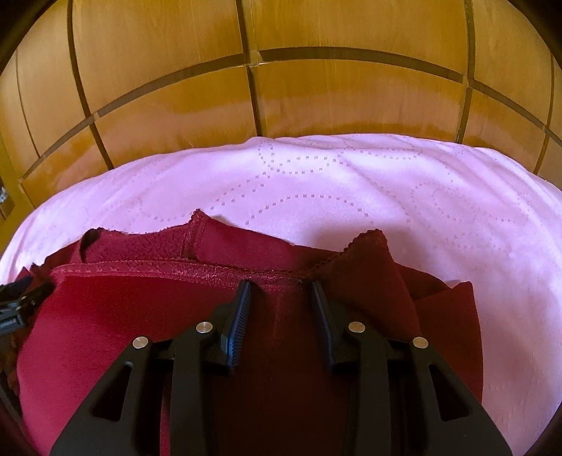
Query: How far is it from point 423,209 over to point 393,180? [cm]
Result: 4.5 centimetres.
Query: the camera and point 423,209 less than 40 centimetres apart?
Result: Yep.
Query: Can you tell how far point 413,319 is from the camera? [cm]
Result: 8.3 centimetres.
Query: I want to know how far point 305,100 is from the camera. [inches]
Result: 11.1 inches.
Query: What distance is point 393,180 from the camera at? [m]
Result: 0.195 metres.
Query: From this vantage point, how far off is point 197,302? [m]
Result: 0.111 metres.
